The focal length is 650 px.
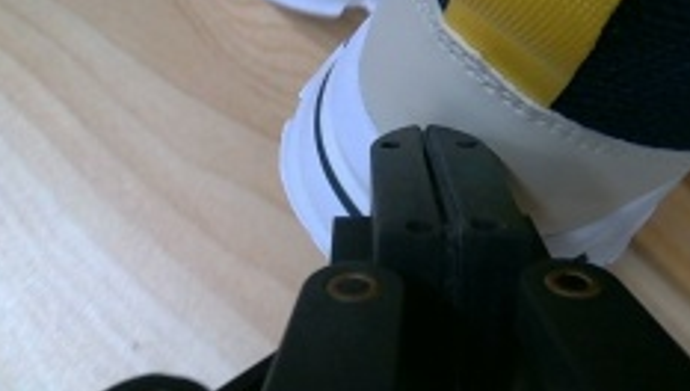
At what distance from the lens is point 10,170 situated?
0.185m

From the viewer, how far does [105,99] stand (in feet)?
0.620

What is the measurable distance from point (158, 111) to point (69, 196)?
0.111ft

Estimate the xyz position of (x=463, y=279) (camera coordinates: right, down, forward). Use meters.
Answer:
(0.014, 0.010, 0.078)

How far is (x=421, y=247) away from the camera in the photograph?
79mm

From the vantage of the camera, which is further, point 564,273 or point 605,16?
point 605,16

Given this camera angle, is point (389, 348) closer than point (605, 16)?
Yes

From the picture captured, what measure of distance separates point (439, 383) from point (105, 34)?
0.158 metres

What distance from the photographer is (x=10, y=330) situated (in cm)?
17.4

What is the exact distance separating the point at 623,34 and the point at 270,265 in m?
0.110

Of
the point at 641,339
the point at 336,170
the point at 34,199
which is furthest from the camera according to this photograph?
the point at 34,199

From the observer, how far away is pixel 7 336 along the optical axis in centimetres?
17.4

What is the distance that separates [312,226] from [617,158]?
81mm

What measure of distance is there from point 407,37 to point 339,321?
0.076 metres

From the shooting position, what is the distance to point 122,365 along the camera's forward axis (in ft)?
0.562

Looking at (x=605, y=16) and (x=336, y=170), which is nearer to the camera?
(x=605, y=16)

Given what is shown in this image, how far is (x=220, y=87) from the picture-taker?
18.9 centimetres

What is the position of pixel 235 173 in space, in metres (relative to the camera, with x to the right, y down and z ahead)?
(-0.031, -0.007, 0.183)

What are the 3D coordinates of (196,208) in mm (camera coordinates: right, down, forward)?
(-41, 3, 180)

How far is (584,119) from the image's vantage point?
112 mm

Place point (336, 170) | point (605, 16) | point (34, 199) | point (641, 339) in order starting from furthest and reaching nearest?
point (34, 199)
point (336, 170)
point (605, 16)
point (641, 339)

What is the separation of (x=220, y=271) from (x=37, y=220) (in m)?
0.053

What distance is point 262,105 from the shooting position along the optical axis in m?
0.187
